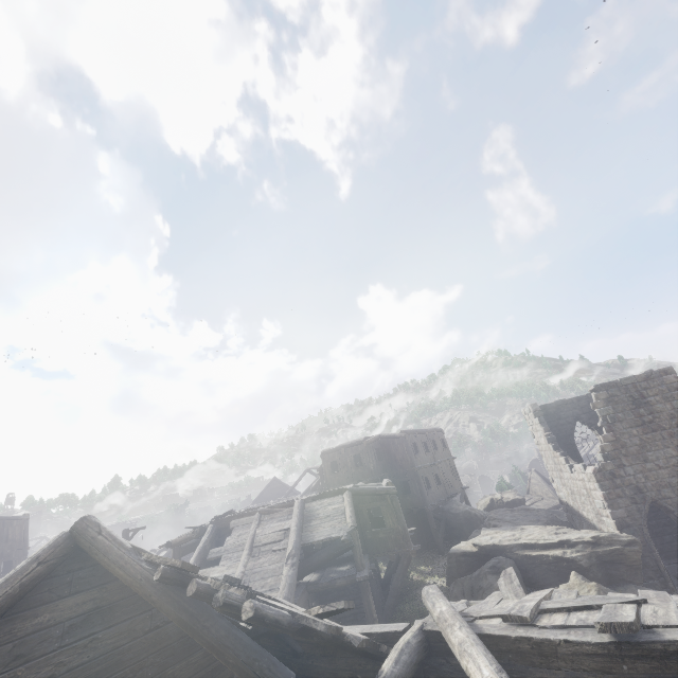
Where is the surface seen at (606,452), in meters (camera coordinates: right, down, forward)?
(13.48, 5.74, 17.08)

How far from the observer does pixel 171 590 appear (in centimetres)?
575

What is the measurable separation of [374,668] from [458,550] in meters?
13.1

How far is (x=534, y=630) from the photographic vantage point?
557 cm

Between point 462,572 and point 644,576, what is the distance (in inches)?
309

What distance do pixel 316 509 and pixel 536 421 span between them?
600 inches

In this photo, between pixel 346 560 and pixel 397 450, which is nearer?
pixel 346 560

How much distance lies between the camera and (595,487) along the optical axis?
55.9 ft

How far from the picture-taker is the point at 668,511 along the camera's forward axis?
15.9m

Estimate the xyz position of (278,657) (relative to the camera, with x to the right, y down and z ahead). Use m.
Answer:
(-1.41, 7.39, 7.87)

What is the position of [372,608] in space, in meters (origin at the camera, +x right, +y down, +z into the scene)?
(1.32, 10.67, 13.41)

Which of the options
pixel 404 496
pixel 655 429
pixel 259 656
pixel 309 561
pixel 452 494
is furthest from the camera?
pixel 452 494

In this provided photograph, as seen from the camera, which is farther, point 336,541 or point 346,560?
point 346,560

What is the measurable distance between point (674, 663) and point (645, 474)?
1615 cm

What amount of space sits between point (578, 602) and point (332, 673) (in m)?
5.10

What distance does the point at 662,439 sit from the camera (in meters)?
16.9

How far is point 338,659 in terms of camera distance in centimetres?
709

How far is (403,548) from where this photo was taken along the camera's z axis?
16062mm

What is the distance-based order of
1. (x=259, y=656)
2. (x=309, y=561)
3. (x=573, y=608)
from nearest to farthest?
1. (x=259, y=656)
2. (x=573, y=608)
3. (x=309, y=561)

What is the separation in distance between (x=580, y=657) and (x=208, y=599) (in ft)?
18.8

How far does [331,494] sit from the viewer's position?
1928 centimetres

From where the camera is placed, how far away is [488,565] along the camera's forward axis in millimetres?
15398
